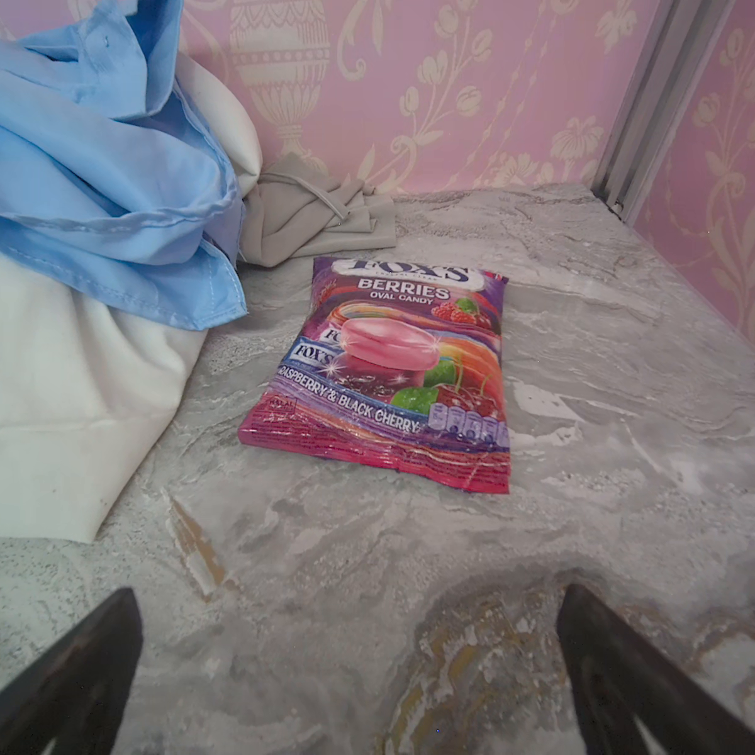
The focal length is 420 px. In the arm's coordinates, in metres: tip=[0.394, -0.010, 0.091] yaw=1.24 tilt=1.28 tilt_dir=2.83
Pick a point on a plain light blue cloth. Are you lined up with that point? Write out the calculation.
Plain light blue cloth: at (46, 139)
Spot straight below the gripper: (349, 696)
Offset right in the picture ≈ -0.140 m
Offset up in the picture ≈ 0.186 m
Picture right, in the arm's axes = (cos(yaw), sin(yaw)) = (cos(1.24), sin(1.24)) = (0.325, 0.946)
Picture up, in the arm's axes = (-sin(yaw), cos(yaw)) = (-0.946, 0.325)
Move = offset right · picture right + offset up · picture up = -0.140 · (0.325, 0.946) + 0.186 · (-0.946, 0.325) = (-0.221, -0.072) m
Goal = tip + move = (0.394, -0.010) + (-0.221, -0.072) = (0.173, -0.082) m
Distance to move = √((-0.221)² + (-0.072)²) = 0.232 m
Lined up (within 0.02 m)? 0.232 ≥ 0.02, so no
